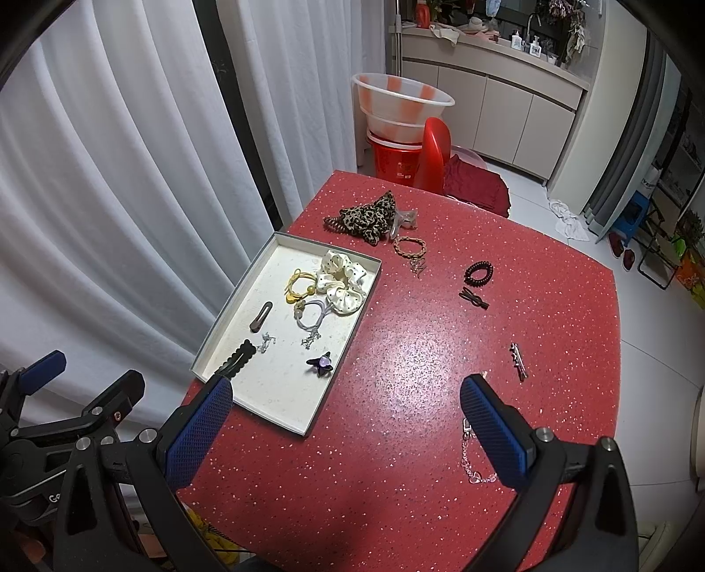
- What distance separates the surface at <483, 232> from the camera in cm?
= 49.0
- What's farther from the viewpoint: the surface at <405, 396> or the surface at <428, 185>?
= surface at <428, 185>
- How far does the camera sit from the surface at <302, 159> in cm?
= 74.1
- what depth is the surface at <473, 227> at
[cm]
= 49.8
- The surface at <266, 297> is less than 100 cm from camera, true? True or false?
= true
- how far apart the surface at <473, 227> and the surface at <483, 232>
[cm]
= 2.3
- Find the depth of the surface at <216, 502>. [cm]
= 28.6
